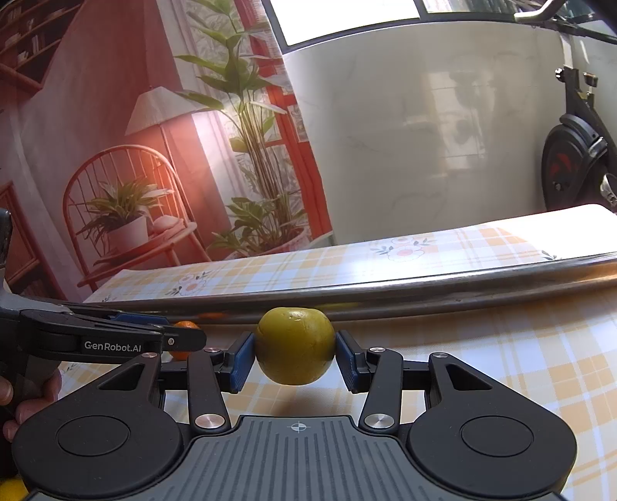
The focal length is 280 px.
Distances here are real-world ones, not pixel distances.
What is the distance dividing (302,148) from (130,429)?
106.1 centimetres

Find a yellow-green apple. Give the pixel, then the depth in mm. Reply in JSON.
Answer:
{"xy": [295, 346], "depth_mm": 126}

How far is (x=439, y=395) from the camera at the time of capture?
0.07 m

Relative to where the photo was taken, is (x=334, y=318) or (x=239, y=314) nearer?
(x=334, y=318)

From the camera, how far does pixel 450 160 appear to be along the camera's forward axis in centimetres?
104.1

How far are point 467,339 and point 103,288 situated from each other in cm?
61.6

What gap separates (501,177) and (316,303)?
126.3 cm

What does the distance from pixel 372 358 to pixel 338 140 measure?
1.20 metres

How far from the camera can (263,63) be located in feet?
2.71

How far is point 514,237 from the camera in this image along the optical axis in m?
0.24

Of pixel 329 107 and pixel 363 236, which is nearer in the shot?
pixel 329 107

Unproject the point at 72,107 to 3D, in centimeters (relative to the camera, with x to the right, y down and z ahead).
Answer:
(-69.4, -50.6, 58.7)

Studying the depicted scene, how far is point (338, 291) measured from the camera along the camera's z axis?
0.21m

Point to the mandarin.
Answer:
[186, 323]

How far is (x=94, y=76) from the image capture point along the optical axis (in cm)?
58.5

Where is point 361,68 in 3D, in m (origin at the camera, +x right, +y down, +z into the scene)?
(0.274, -0.826, 0.949)

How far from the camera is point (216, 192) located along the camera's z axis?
2.985ft

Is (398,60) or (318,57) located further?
(318,57)

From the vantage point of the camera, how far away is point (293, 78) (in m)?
1.04
